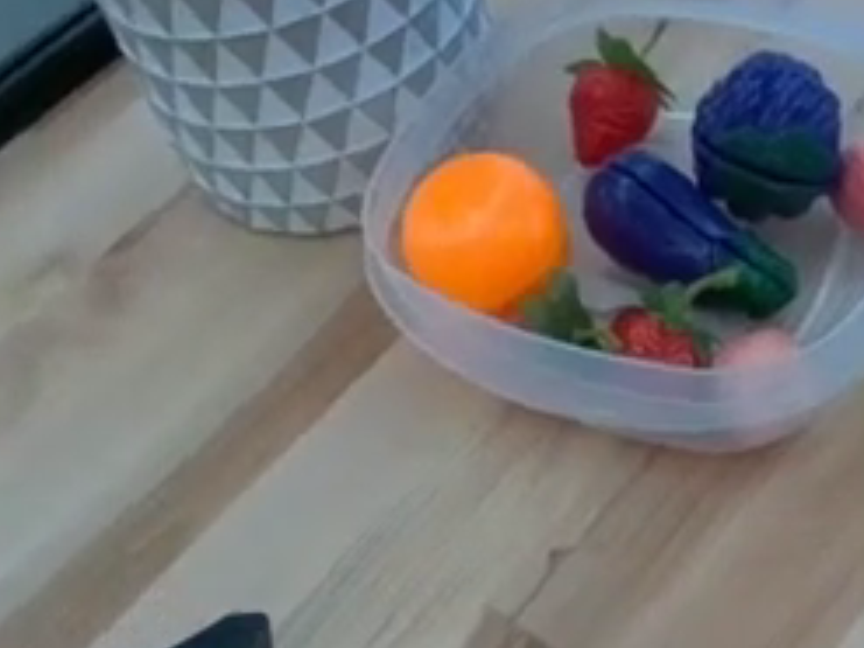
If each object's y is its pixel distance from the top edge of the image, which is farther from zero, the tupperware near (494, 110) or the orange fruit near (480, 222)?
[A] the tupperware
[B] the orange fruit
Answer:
B
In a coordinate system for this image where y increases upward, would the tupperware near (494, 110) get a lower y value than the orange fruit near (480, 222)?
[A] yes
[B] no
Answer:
B
